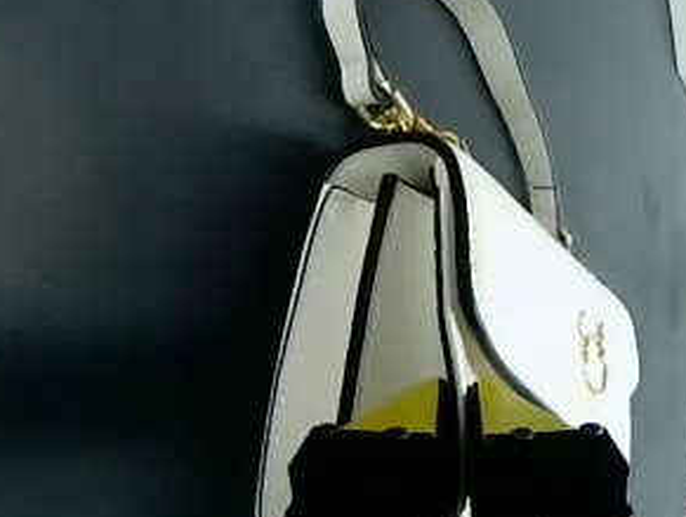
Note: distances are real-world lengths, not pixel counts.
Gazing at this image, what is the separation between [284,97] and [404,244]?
2.48 inches

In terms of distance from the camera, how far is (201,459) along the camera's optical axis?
14.1 centimetres

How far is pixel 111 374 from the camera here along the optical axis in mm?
123

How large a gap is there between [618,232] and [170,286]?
376 millimetres

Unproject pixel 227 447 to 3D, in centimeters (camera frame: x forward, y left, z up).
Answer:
(14.7, 3.8, -5.9)

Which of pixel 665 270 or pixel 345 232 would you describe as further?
pixel 665 270

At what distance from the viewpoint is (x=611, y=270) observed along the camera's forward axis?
0.37m

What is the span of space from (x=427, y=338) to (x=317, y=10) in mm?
118

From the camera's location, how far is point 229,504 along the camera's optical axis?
0.480 ft

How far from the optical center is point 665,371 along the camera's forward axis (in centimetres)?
54.2

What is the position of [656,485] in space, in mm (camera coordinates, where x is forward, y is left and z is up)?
(568, -429, -348)

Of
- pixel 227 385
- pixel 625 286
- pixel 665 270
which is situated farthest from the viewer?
pixel 665 270

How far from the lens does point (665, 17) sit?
0.57 meters

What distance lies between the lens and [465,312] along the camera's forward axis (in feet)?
0.38

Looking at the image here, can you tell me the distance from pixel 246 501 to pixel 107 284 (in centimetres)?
8.2

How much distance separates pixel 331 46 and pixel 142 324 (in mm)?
112

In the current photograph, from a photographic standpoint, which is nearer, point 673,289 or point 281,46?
point 281,46

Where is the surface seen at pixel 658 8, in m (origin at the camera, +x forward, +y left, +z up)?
(0.539, -0.436, 0.356)

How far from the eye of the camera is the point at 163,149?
13.2cm

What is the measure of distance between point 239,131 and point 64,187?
5.7cm

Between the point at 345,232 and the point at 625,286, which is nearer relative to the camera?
the point at 345,232

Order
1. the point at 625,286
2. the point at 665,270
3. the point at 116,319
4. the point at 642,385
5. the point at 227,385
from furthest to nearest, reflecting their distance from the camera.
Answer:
the point at 665,270 → the point at 642,385 → the point at 625,286 → the point at 227,385 → the point at 116,319

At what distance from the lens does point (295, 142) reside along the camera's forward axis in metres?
0.16
